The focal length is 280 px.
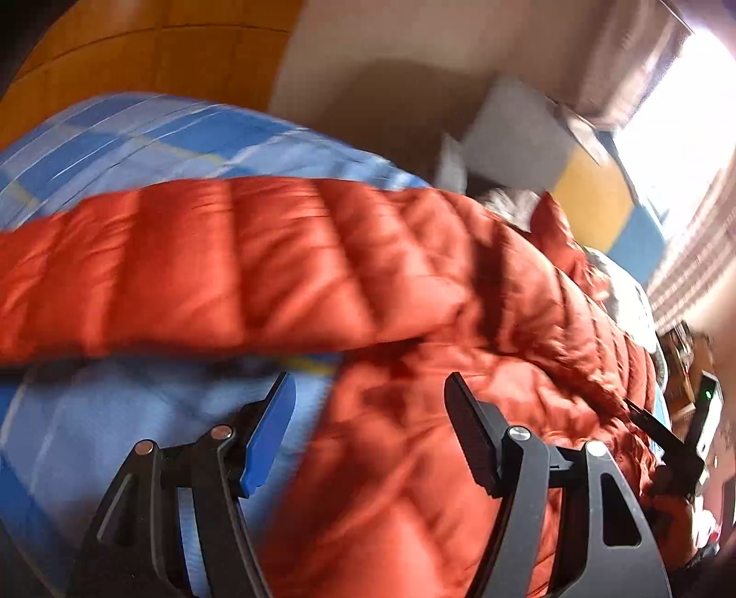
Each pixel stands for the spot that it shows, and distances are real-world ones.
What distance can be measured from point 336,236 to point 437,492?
0.516 feet

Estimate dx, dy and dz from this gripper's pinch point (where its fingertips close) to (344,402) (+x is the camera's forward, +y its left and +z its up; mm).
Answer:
(-1, 10, -10)

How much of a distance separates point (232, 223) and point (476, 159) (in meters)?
0.92

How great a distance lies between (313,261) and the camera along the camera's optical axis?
6.13 inches

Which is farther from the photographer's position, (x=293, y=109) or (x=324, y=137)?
(x=293, y=109)

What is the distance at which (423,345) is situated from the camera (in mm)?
161

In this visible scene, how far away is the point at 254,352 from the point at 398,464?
83 millimetres

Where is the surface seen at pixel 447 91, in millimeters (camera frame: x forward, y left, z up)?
(925, -347, 934)

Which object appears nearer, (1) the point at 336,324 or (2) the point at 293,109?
(1) the point at 336,324

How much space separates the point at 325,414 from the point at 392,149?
134.1 centimetres

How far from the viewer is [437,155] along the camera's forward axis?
0.62m

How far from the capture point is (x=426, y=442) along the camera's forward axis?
12.1 cm

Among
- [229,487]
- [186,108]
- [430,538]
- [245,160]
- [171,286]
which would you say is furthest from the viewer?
[186,108]

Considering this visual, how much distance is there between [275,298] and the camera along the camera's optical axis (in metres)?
0.13

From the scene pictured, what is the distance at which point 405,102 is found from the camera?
102.0cm

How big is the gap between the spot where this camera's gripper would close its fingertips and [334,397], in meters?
0.02

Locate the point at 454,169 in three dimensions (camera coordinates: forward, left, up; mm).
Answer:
(554, -194, 305)

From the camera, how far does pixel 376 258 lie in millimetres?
173

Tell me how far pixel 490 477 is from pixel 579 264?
35.5 cm

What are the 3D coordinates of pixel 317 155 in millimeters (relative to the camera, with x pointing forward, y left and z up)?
(298, 59, 180)

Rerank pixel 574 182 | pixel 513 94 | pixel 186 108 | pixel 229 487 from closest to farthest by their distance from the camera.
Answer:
pixel 229 487, pixel 186 108, pixel 513 94, pixel 574 182

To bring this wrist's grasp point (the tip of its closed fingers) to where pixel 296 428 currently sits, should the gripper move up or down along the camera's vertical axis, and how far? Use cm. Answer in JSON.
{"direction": "down", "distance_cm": 2.0}

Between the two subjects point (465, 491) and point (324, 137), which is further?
point (324, 137)

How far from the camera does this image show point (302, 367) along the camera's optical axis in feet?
0.45

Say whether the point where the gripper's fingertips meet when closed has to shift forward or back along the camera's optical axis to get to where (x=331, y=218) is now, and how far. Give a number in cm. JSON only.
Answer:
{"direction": "forward", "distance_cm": 5.9}

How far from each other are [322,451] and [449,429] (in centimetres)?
6.3

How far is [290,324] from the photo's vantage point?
0.431ft
